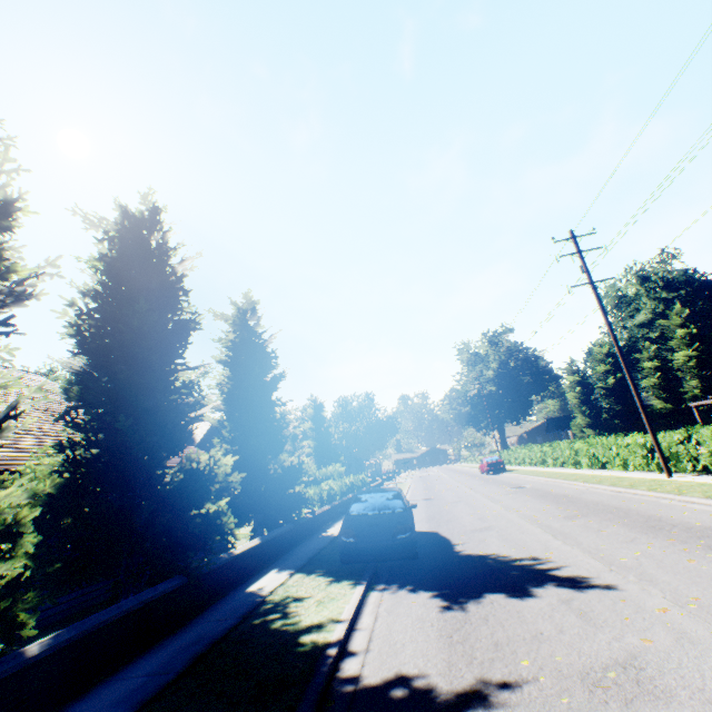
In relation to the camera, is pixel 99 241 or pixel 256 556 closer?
pixel 99 241

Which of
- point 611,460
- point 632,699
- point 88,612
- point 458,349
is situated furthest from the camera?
point 458,349

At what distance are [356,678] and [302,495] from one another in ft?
34.7

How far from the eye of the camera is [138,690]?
4.46 m

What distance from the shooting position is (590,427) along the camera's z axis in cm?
4559

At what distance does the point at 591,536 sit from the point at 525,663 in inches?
225

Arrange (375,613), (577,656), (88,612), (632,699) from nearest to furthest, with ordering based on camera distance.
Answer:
(632,699)
(577,656)
(375,613)
(88,612)

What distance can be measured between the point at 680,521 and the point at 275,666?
373 inches

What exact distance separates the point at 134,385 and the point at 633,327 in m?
67.3

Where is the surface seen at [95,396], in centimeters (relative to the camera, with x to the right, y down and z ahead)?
(-605, 94, 825)

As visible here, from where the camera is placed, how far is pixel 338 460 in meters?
59.7

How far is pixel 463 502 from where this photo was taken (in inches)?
699

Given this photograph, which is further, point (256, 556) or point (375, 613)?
point (256, 556)

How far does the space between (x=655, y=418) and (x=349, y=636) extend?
5212 centimetres

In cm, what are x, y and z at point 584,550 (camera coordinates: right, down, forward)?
(473, 402, 737)

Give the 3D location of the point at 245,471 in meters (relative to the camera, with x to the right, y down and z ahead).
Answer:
(-4.41, 4.58, 14.17)

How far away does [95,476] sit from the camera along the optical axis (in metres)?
7.86

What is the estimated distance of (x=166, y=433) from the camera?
8414 millimetres

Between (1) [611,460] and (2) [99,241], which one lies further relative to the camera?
(1) [611,460]

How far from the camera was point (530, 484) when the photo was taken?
818 inches

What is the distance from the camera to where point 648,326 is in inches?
2131

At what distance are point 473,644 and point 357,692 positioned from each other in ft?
5.11

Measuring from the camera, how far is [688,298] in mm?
55125
